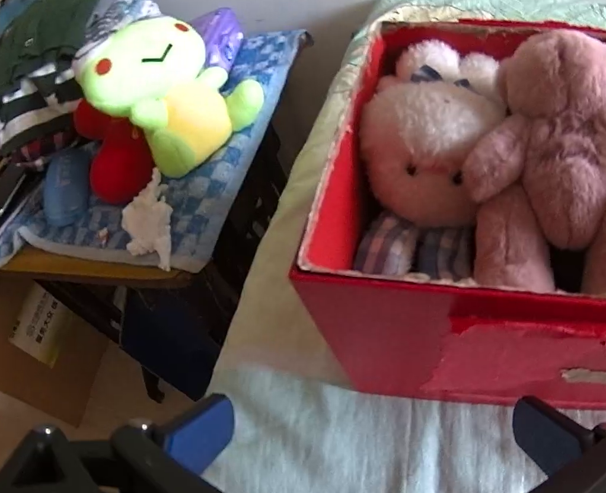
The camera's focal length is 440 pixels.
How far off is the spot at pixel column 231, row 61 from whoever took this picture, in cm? 57.1 cm
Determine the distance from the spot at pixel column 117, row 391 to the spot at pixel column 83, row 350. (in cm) 16.6 cm
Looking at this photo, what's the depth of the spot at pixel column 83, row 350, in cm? 125.5 cm
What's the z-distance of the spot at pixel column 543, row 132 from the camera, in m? 0.166 m
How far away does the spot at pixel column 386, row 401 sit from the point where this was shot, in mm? 244 mm
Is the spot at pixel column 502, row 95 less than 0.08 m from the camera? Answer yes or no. no
